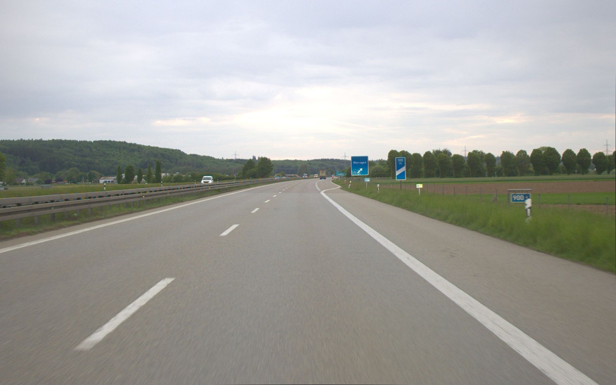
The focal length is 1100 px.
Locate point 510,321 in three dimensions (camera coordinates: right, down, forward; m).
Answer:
(2.11, 1.36, 11.35)

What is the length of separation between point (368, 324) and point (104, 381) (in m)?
3.75

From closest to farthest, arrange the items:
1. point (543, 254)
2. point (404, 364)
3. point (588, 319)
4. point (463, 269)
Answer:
point (404, 364), point (588, 319), point (463, 269), point (543, 254)

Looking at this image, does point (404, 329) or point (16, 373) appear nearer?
point (16, 373)

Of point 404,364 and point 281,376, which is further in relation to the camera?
point 404,364

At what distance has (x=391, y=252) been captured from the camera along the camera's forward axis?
21070 mm

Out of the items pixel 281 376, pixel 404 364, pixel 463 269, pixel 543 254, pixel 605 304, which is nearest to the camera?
pixel 281 376

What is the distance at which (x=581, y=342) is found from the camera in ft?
32.9

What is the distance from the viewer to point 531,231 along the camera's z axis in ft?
83.4

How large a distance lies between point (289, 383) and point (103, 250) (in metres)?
13.9

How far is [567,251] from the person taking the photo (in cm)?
2162

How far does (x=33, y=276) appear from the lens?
15.8 m

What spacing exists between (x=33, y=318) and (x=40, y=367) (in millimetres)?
2879

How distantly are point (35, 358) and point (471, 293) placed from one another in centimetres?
660

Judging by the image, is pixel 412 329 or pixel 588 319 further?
pixel 588 319

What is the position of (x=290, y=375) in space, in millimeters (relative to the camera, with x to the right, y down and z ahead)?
(-118, 1396, 8246)

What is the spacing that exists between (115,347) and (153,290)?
447cm

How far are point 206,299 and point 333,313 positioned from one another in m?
1.94

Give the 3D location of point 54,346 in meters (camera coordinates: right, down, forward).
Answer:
(-2.17, 1.35, 9.48)

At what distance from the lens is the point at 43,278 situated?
612 inches

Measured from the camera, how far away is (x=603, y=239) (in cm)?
2000

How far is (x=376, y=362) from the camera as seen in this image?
29.0ft

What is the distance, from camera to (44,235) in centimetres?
2539
